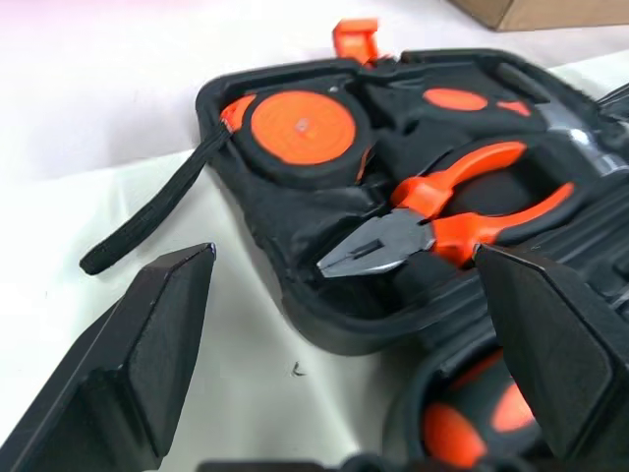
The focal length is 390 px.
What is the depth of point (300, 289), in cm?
11.9
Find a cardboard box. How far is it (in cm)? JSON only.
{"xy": [503, 15], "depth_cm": 35.6}
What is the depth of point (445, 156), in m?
0.176
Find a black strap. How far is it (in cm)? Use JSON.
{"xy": [149, 216], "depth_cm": 14.1}
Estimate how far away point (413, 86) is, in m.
0.207
